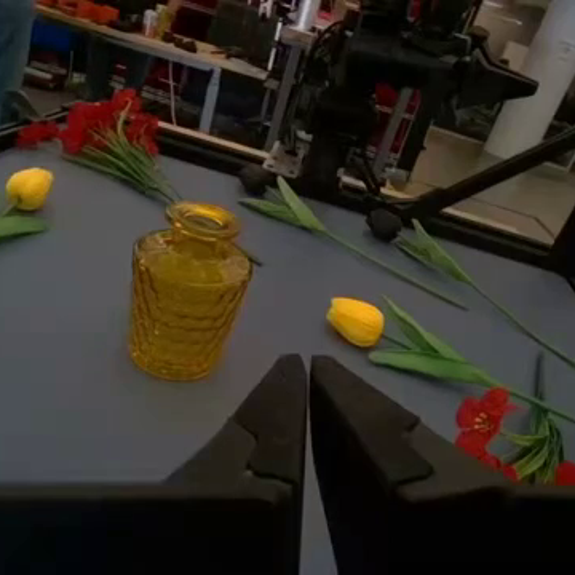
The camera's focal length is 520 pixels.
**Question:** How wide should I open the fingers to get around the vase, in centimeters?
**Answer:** 6.9 cm

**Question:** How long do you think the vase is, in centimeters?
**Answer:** 11.4 cm

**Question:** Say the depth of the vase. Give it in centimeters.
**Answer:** 29.6 cm

